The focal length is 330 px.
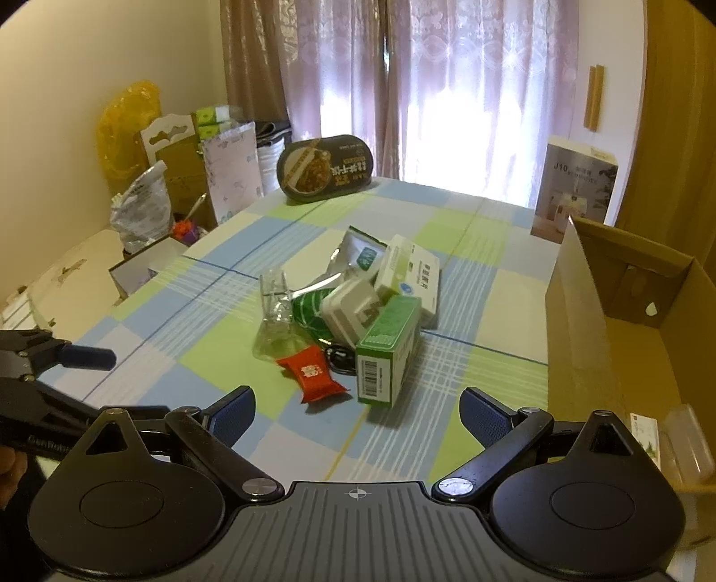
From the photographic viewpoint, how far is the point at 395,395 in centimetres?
27.3

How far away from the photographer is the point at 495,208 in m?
0.641

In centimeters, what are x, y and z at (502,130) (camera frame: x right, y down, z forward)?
(63.6, -78.3, 121.1)

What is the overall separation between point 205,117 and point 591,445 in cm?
165.2

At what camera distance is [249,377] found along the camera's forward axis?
0.332 metres

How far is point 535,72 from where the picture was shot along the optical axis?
97.0 cm

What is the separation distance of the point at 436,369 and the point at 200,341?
0.900 ft

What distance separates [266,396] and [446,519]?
0.289m

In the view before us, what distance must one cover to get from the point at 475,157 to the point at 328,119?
0.735 m

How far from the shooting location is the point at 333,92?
4.505 feet

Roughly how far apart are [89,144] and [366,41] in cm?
138.6

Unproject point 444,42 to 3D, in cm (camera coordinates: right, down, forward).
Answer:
(38.6, -116.9, 108.0)

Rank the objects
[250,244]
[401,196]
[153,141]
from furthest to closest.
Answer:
1. [153,141]
2. [401,196]
3. [250,244]

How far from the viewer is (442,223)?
1.914 feet

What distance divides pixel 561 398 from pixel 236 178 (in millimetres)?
1394

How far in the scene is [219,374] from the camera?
0.334m

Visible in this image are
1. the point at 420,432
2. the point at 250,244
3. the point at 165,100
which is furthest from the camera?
the point at 165,100

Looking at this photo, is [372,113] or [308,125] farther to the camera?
[308,125]

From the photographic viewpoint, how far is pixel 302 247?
1.729 feet

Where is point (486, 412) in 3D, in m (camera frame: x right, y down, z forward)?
(0.048, 0.037, 0.112)

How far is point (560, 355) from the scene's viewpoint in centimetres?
28.9

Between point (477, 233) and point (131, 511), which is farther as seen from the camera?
point (477, 233)

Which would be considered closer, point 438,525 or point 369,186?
point 438,525
